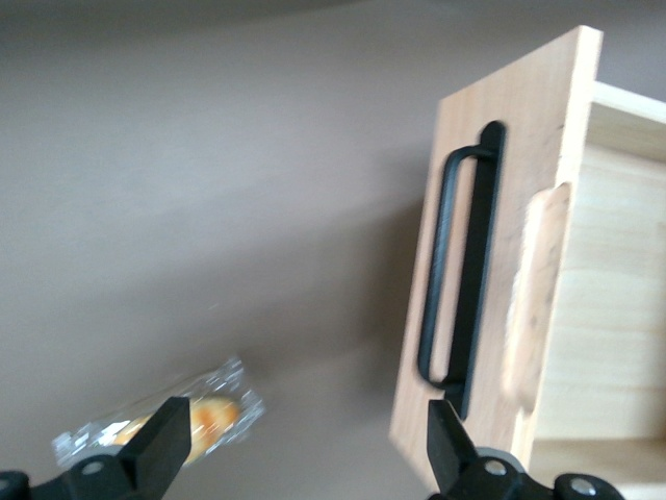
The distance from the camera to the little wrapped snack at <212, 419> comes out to 46 cm.
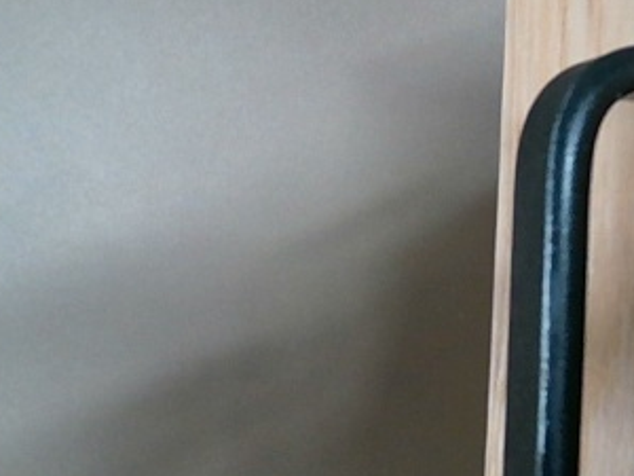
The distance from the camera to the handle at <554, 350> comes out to 11 cm.
